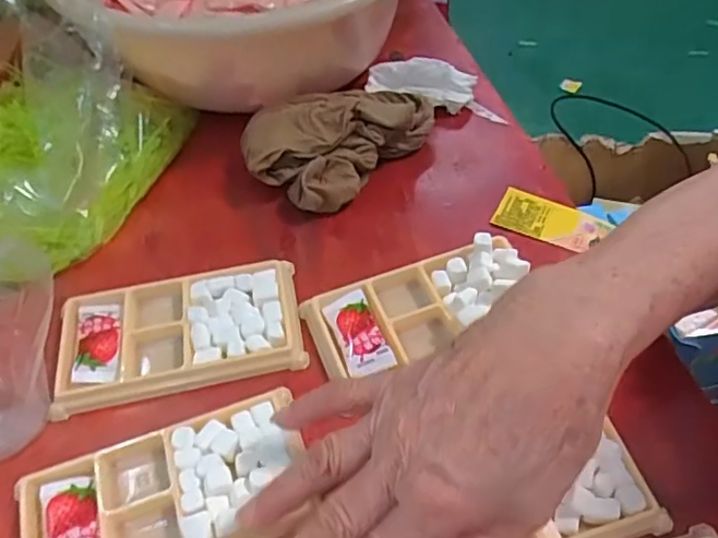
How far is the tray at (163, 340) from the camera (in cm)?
35.5
